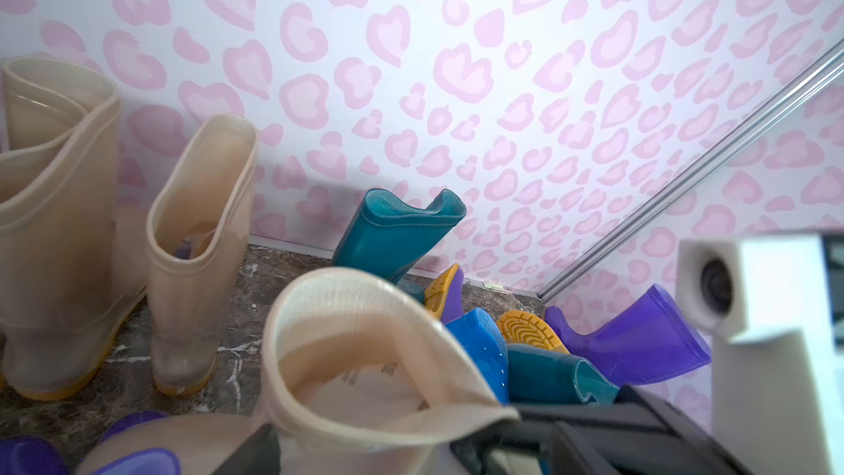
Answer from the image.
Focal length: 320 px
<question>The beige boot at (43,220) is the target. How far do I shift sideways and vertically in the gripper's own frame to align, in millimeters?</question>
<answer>left: 213 mm, up: 23 mm</answer>
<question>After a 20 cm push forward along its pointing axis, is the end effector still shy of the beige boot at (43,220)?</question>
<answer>no</answer>
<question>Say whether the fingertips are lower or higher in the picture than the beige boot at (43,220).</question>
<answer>lower</answer>
